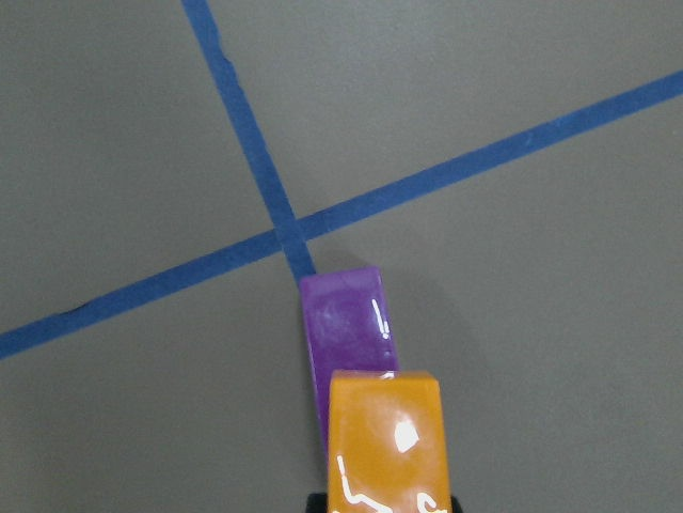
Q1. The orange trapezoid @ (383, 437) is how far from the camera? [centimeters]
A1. 14.0 cm

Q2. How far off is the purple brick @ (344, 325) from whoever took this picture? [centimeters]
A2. 18.5 cm

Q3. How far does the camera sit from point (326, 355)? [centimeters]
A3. 18.5 cm

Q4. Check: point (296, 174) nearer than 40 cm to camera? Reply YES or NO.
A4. YES

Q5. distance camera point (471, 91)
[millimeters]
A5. 211 mm

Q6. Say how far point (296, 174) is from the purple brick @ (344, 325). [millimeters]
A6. 69 mm

